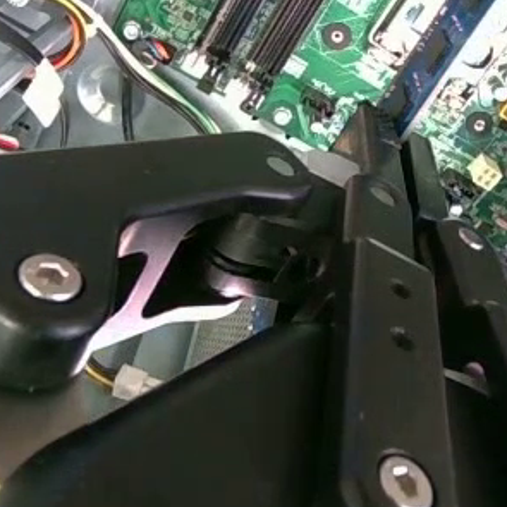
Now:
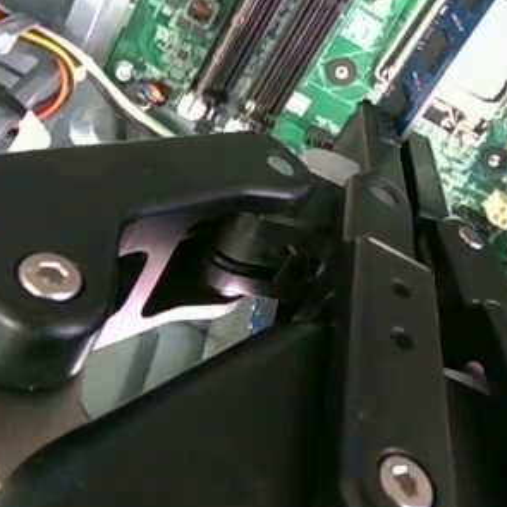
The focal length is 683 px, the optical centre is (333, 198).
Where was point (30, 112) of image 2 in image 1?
[45, 60]
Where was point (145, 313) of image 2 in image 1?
on the gripper
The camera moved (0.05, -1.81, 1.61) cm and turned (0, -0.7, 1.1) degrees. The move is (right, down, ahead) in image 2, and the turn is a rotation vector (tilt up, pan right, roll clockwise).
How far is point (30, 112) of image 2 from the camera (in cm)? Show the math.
In image 1: (45, 60)
Lens distortion: small
Without the rotation = (45, 60) rotated by (0, 0.7, -1.1) degrees = (52, 66)
Shift in y = 66 - 112 = -46 px
Pixels from centre = 66 - 198 = -132 px
Depth = (focal length · move down - pixels from centre · move ahead) / shift = (683 · (-1.81) - (-132) · 1.61) / (-46) = (-1236.23 - (-212.52)) / (-46) = -1023.71 / (-46) = 22.3 cm
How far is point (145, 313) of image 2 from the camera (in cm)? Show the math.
In image 1: it moves with the camera, so can't triangulate
Depth by eye ≈ 10.0 cm
